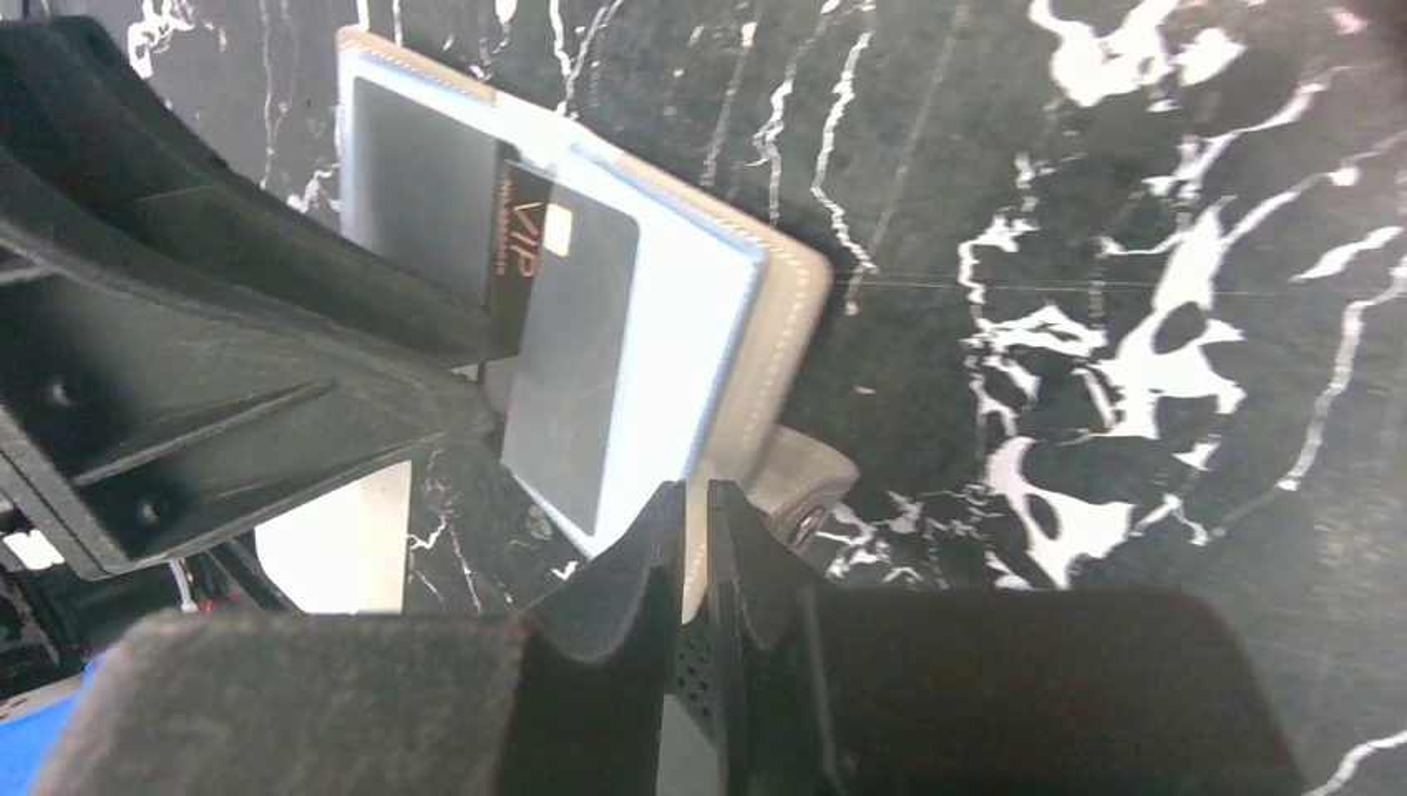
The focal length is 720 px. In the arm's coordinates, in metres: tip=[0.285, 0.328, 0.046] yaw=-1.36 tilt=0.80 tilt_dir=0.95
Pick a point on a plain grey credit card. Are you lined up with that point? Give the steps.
Plain grey credit card: at (578, 232)
Spot straight below the gripper: (767, 452)
Offset right in the picture ~ -0.042 m
Offset up in the picture ~ 0.050 m
Picture right, in the arm's axes = (cos(yaw), sin(yaw)) = (cos(-1.36), sin(-1.36)) = (0.209, -0.978)
Picture up, in the arm's axes = (-sin(yaw), cos(yaw)) = (0.978, 0.209)
Move = offset right * picture right + offset up * picture up = -0.042 * (0.209, -0.978) + 0.050 * (0.978, 0.209) = (0.040, 0.052) m
Target = tip + move = (0.285, 0.328) + (0.040, 0.052) = (0.325, 0.380) m
Length of the move = sqrt(0.040**2 + 0.052**2) = 0.066 m
Lined up (within 0.02 m)? 0.066 >= 0.02, so no
